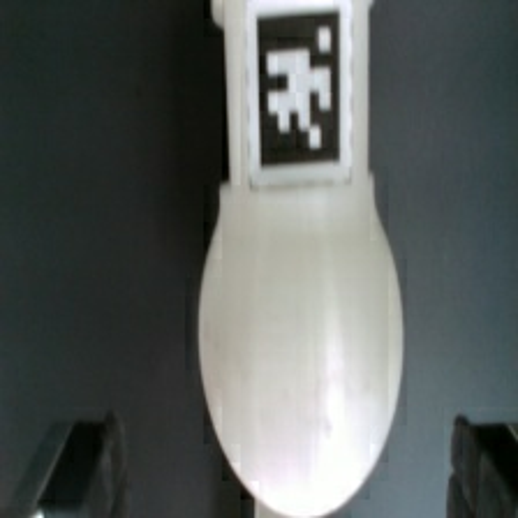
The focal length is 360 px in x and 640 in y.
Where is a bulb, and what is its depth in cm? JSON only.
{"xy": [301, 327], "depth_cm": 8.7}
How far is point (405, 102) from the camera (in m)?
0.134
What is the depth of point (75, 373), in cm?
14.4
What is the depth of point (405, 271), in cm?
14.5
